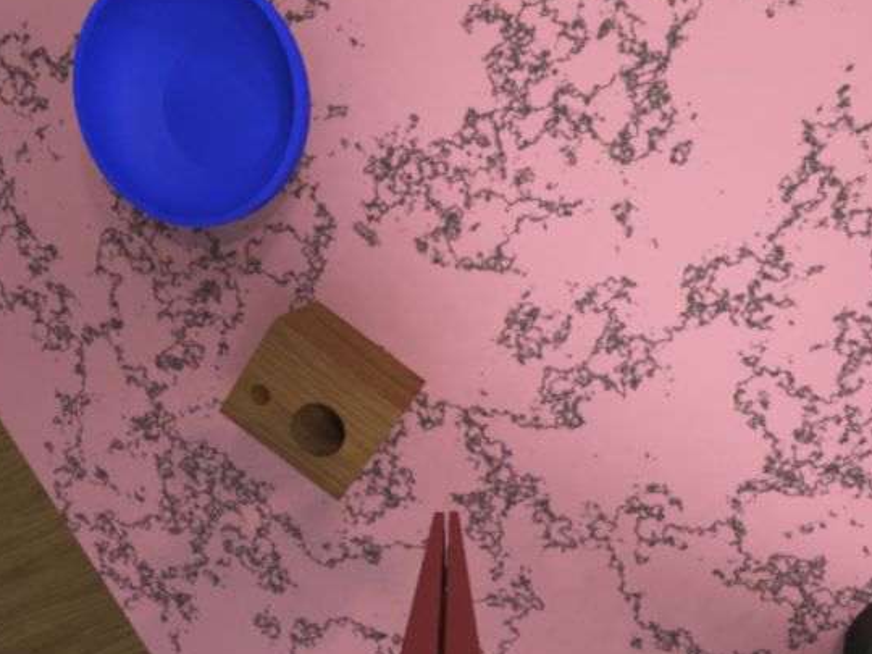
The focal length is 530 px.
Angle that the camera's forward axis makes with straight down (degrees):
18
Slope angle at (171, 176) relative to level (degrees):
34
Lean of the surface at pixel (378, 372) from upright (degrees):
0
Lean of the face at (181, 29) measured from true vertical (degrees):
62
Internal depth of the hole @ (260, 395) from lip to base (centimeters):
1.1
